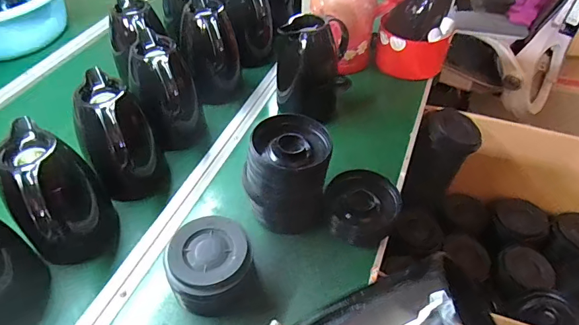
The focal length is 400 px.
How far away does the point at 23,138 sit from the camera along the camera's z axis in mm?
566

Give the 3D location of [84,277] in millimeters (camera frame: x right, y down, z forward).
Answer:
(-330, 186, 651)

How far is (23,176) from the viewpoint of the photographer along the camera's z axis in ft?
1.67

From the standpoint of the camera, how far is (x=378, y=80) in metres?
1.05

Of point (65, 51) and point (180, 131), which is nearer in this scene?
point (180, 131)

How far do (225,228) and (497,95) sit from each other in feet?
4.57

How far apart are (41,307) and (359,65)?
819mm

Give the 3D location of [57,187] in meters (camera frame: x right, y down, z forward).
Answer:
(-0.326, 0.035, 0.568)

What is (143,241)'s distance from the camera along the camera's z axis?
66.0cm

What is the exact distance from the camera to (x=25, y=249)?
1.945 feet

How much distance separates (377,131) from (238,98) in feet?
1.34

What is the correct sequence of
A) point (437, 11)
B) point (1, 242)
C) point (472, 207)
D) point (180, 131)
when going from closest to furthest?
point (1, 242) < point (180, 131) < point (437, 11) < point (472, 207)

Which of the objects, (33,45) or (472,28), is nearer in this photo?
(33,45)

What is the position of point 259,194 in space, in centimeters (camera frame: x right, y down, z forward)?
(-4.6, 5.0, 62.3)

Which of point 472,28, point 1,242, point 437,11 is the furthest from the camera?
point 472,28

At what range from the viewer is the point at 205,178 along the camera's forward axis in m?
0.76

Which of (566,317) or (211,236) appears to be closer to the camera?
(211,236)

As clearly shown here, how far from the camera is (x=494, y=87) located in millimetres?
1420

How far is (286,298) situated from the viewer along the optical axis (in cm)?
60.1

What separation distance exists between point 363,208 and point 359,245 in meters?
0.06

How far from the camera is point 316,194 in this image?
0.66 meters

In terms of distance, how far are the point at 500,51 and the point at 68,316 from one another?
4.422ft

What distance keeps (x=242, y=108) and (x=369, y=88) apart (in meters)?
0.37
